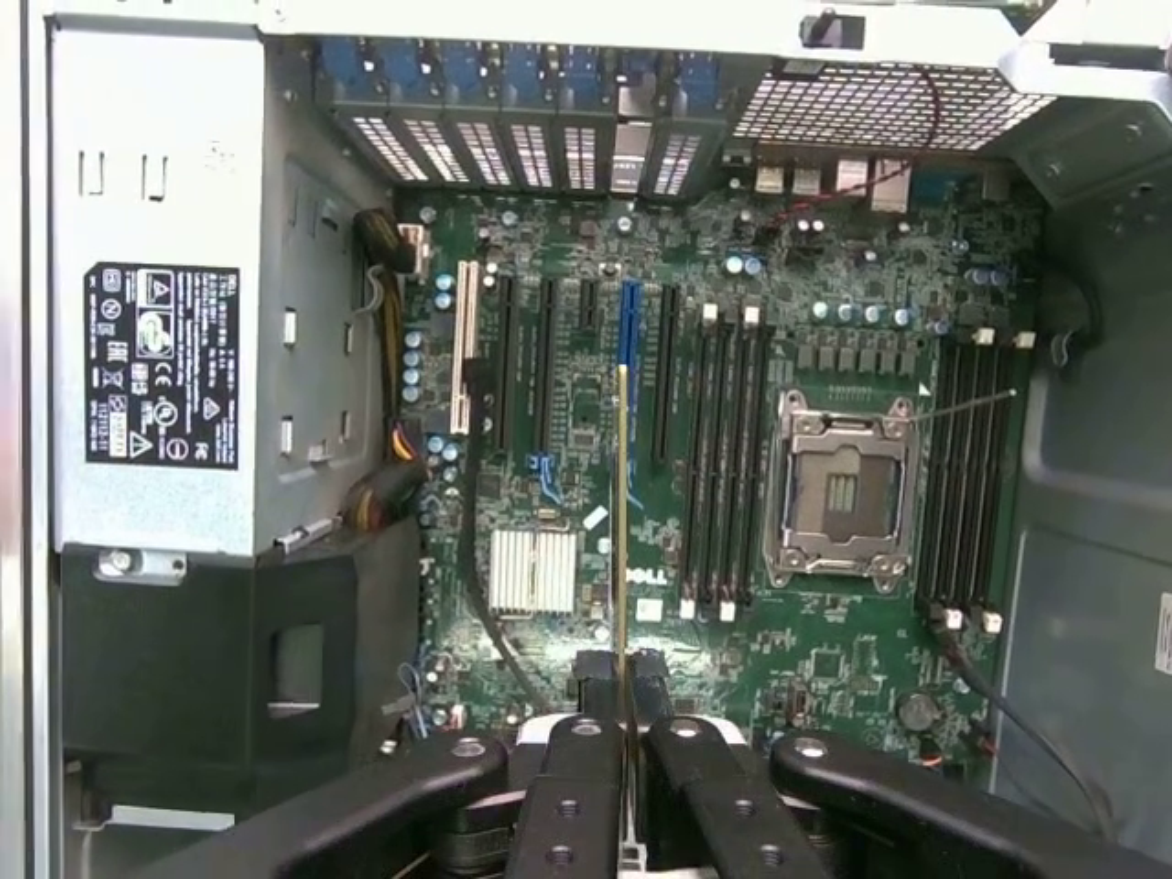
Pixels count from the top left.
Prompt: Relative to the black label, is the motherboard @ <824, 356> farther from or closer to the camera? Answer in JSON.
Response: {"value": "farther"}

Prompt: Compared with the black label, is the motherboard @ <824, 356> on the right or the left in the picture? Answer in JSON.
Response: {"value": "right"}

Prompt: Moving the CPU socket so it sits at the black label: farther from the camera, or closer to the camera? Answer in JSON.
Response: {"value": "closer"}

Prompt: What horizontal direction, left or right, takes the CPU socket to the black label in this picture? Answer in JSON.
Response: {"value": "left"}

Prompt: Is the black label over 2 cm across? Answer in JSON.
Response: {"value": true}

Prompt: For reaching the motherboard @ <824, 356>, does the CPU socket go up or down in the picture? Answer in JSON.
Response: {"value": "up"}

